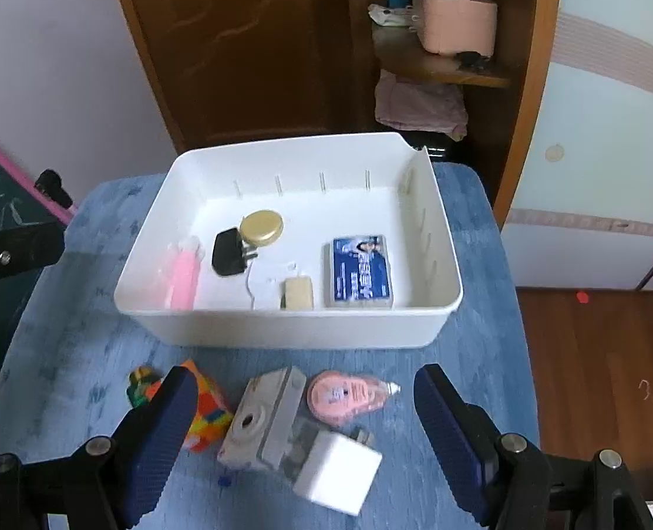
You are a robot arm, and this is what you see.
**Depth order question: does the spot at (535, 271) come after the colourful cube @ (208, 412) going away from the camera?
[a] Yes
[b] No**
a

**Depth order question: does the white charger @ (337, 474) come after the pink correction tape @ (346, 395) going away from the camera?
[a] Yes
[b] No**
b

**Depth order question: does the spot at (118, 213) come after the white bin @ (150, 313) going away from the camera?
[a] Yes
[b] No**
a

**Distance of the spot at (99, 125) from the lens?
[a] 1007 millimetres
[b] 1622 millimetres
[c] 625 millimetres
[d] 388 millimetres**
a

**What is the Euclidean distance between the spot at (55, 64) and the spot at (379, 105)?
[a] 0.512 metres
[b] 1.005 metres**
b

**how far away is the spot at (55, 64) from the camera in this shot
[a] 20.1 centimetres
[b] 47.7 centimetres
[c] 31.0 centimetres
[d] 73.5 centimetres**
d

